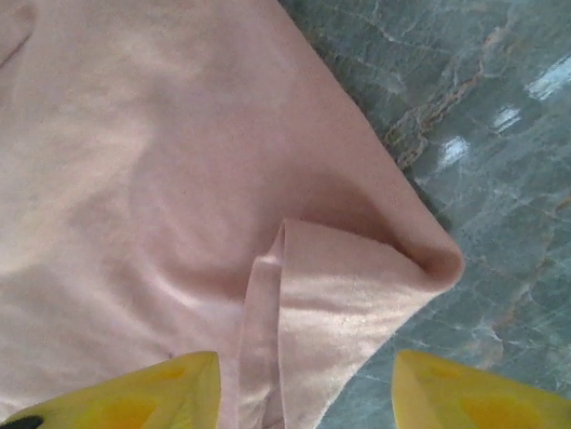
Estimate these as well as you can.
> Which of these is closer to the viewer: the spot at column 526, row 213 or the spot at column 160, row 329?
the spot at column 526, row 213
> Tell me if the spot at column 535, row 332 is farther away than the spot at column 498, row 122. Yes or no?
yes
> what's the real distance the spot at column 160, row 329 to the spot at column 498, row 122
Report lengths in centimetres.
approx. 13.0 centimeters
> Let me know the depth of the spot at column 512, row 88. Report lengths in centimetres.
approx. 10.0 centimeters
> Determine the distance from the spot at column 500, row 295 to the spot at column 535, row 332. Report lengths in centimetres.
approx. 2.3 centimeters
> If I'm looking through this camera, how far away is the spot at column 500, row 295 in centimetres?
approx. 13.5 centimeters
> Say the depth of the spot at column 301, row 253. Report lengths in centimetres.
approx. 11.5 centimeters
